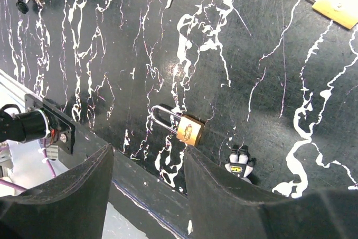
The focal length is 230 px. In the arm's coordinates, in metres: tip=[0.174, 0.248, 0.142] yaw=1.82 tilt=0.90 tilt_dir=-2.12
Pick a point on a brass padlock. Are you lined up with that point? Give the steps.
Brass padlock: at (188, 129)
Going straight down, the gripper lands at: (222, 110)
Offset right in the picture ≈ -0.033 m
Offset up in the picture ≈ -0.025 m
Picture right, in the arm's axes = (cos(yaw), sin(yaw)) = (cos(1.82), sin(1.82)) = (-0.247, 0.969)
Picture up, in the arm's axes = (-sin(yaw), cos(yaw)) = (-0.969, -0.247)
Move = offset right × picture right + offset up × picture up = -0.033 × (-0.247, 0.969) + (-0.025) × (-0.969, -0.247) = (0.032, -0.026) m
Target = tip + move = (0.174, 0.248) + (0.032, -0.026) = (0.206, 0.222) m
Length of the move = √(0.032² + (-0.026)²) = 0.041 m
Lined up (within 0.02 m)? 0.041 ≥ 0.02, so no
